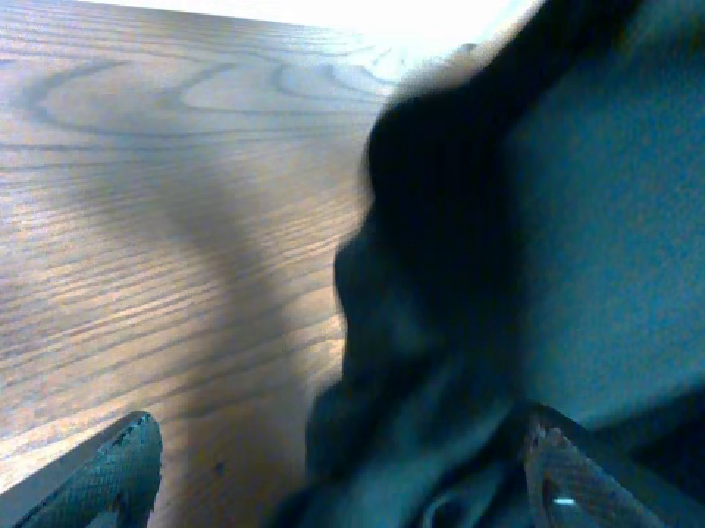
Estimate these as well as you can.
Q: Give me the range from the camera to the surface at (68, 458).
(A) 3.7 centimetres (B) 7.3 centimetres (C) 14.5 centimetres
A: (B) 7.3 centimetres
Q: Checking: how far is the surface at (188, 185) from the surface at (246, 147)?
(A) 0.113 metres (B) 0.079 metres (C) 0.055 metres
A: (B) 0.079 metres
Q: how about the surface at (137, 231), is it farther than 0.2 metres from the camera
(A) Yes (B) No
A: (A) Yes
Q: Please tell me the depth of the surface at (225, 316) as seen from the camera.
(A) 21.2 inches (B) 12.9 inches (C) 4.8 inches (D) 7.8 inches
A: (B) 12.9 inches
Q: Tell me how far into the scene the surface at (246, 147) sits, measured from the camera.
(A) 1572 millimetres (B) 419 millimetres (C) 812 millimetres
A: (B) 419 millimetres
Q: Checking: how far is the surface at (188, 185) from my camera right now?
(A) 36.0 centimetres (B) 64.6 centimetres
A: (A) 36.0 centimetres
